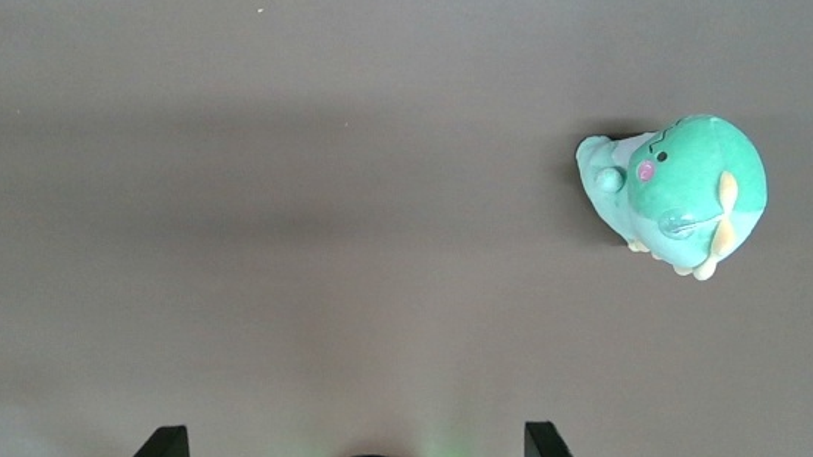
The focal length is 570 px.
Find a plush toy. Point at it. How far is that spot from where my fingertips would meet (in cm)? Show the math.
Where the fingertips would meet: pixel (357, 434), depth ≈ 16.4 cm
Plush toy: pixel (681, 190), depth ≈ 43.5 cm
Ahead = object depth - fingertip depth = 43.5 - 16.4 = 27.1 cm
Right of the fingertips ≈ 23.0 cm
Down from the fingertips ≈ -8.7 cm
Distance = sqrt(ahead^2 + right^2 + down^2) = sqrt(27.1^2 + 23.0^2 + (-8.7)^2) = 36.6 cm
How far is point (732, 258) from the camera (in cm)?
63.7
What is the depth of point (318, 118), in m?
0.586
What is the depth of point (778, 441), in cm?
72.2
